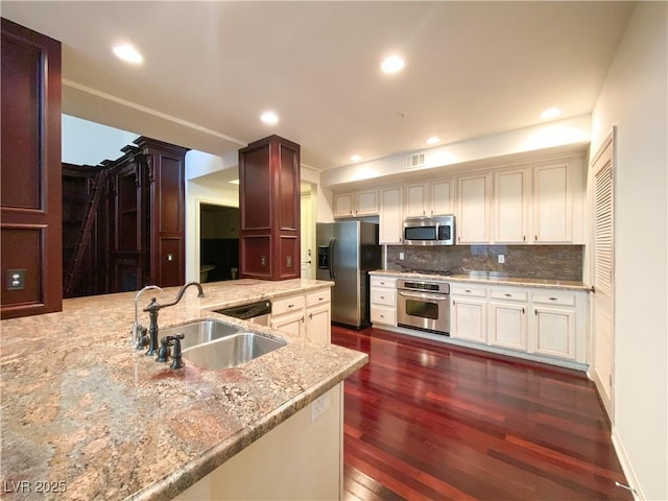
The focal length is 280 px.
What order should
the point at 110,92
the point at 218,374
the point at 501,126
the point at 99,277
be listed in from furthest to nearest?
the point at 99,277 → the point at 501,126 → the point at 110,92 → the point at 218,374

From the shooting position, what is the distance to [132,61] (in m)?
1.90

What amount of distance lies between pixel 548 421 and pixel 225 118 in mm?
3794

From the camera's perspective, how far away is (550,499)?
1435 millimetres

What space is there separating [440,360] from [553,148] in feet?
8.42

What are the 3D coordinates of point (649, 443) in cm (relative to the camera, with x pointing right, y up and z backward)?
(149, -91, -130)

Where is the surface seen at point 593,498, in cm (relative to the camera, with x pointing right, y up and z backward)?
(135, -129, -144)

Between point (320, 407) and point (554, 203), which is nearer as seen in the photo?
point (320, 407)

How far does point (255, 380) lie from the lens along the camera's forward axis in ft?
3.13

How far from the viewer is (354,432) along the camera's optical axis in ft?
6.42

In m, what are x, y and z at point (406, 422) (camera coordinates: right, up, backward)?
(0.54, -1.28, -2.05)

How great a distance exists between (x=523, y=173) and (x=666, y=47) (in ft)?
7.81

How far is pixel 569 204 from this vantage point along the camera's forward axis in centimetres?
311

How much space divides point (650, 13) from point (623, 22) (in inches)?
13.1

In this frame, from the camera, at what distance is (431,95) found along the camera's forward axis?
91.7 inches

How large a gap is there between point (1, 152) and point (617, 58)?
3.82m

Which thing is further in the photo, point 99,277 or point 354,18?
point 99,277

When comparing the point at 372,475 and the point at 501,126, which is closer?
the point at 372,475

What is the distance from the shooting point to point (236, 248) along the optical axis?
677cm

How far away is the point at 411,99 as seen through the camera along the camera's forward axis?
2.40m

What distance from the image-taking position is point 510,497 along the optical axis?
145 cm

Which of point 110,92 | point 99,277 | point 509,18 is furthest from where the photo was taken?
point 99,277

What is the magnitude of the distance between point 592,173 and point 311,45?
2784 mm
